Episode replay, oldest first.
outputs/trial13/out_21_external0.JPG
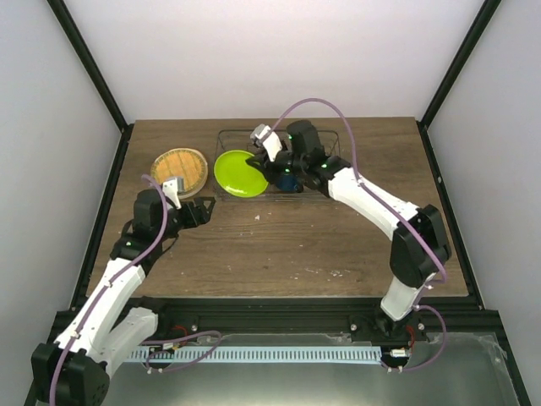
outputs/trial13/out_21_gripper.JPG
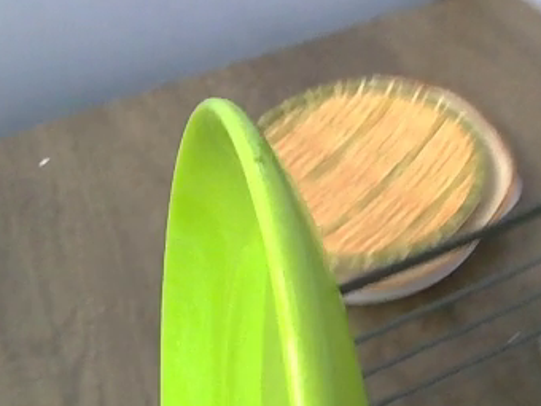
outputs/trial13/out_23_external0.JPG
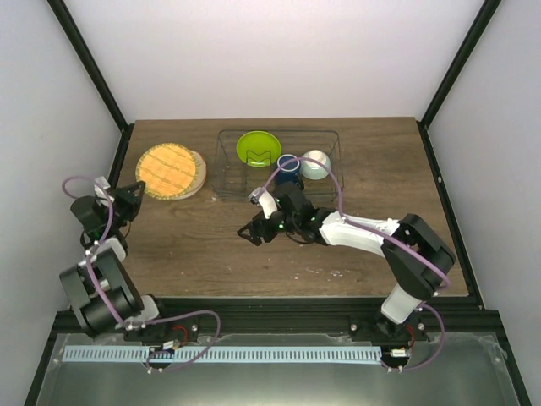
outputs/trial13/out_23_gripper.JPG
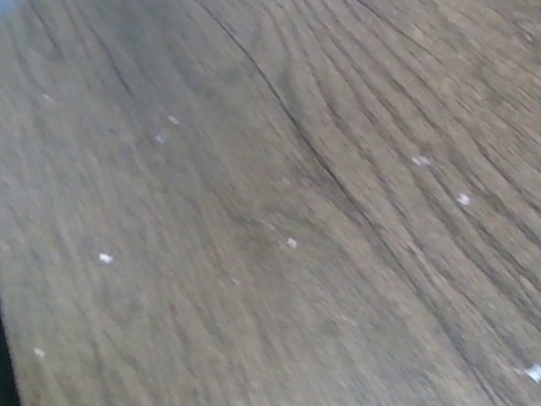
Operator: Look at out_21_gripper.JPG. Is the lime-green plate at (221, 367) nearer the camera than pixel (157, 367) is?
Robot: yes
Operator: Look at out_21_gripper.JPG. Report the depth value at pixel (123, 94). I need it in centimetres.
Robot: 66.9 centimetres
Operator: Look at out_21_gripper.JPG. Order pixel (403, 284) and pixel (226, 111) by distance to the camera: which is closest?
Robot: pixel (226, 111)
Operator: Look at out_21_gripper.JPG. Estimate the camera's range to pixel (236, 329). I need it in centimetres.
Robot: 16.8 centimetres
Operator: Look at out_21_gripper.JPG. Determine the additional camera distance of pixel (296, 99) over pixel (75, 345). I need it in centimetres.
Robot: 7.3 centimetres
